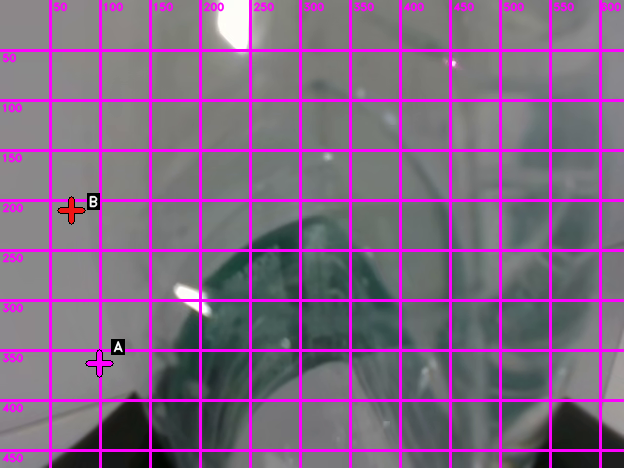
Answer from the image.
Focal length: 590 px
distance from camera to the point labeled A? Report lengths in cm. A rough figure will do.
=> About 23 cm.
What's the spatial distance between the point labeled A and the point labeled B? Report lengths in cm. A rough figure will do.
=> About 6 cm.
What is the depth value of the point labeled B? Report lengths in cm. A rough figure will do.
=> About 21 cm.
